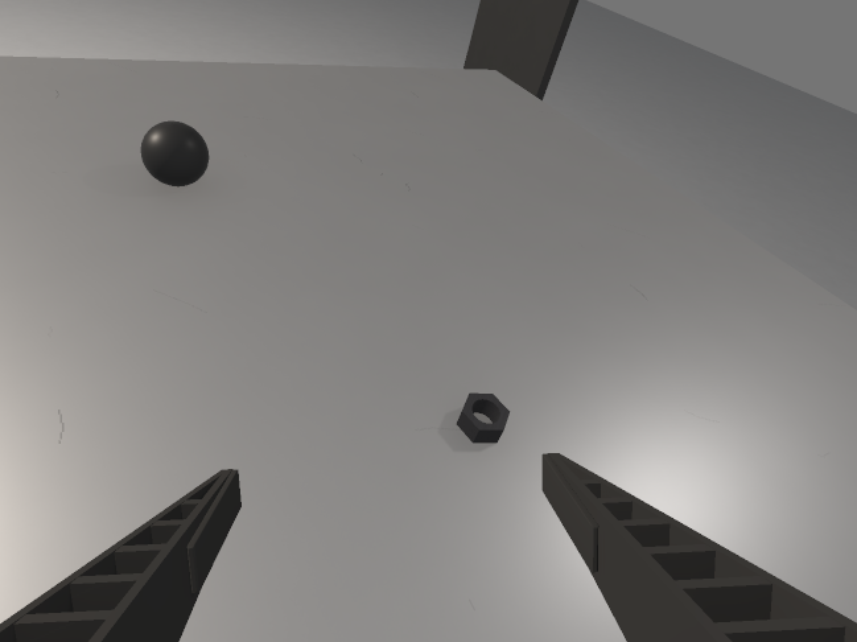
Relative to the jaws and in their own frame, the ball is 13 centimetres left, 10 centimetres up and 20 centimetres forward.
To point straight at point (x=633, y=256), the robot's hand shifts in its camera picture up.
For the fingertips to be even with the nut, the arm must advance 11 centimetres.
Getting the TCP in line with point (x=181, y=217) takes 12 centimetres left and 6 centimetres up.
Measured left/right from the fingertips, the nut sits 5 centimetres right.
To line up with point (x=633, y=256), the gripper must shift right.
